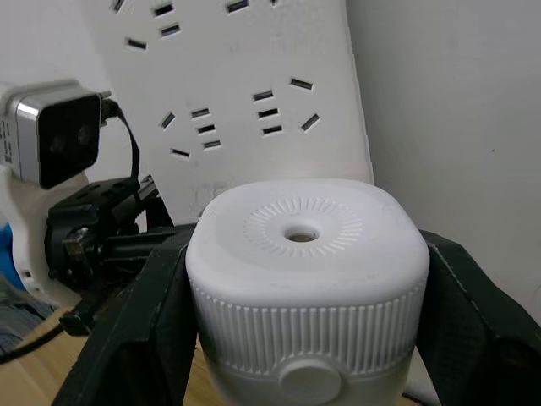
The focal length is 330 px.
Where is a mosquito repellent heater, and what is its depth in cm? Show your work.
Position in the image: (304, 280)
Edges: (193, 292), (423, 292)
Size in the image = 423 - 193 = 230 px
Actual size ≈ 4.9 cm
Depth = focal length * actual size / size in the image = 330 * 4.9 / 230 = 7.0 cm
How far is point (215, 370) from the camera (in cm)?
7.7
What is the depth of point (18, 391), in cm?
41.1
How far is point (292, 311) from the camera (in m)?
0.06
